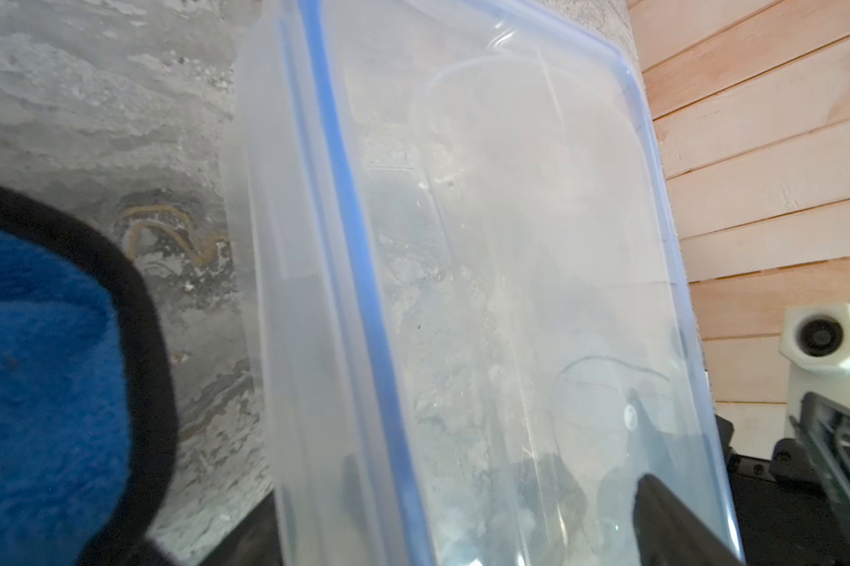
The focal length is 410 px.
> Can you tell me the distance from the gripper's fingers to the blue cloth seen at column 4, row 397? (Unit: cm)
8.8 centimeters
